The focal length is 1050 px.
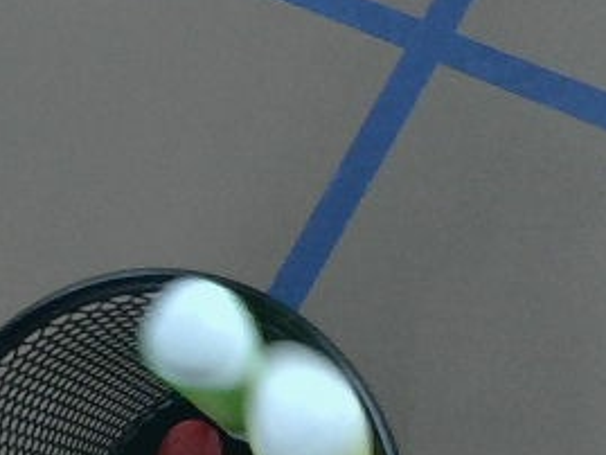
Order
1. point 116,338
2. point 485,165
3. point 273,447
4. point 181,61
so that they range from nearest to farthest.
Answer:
point 273,447 → point 116,338 → point 485,165 → point 181,61

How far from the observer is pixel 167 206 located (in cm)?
29.7

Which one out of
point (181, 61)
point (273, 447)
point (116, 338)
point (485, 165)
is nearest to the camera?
point (273, 447)

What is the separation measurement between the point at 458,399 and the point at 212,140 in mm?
99

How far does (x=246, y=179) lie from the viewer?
0.972 feet

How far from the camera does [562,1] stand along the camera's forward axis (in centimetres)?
30.0

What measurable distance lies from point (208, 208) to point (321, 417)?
12.8cm

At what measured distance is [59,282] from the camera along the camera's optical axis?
29.4cm

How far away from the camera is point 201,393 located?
0.192 meters

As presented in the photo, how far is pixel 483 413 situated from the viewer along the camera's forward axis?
0.885 ft

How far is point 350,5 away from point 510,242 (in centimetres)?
8.3

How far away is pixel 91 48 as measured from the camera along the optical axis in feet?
1.035

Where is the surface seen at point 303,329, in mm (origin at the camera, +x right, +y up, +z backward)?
(0, -18, -185)

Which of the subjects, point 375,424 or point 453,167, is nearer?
point 375,424

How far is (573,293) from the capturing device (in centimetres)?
27.6

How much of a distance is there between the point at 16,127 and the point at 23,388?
120 mm

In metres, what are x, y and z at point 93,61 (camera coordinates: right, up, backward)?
(-0.064, 0.051, -0.314)

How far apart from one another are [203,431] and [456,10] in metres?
0.141

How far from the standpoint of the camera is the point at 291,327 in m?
0.185

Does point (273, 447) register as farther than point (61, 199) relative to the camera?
No

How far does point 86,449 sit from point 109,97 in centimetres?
11.3

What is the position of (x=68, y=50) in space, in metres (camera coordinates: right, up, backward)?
(-0.072, 0.055, -0.316)
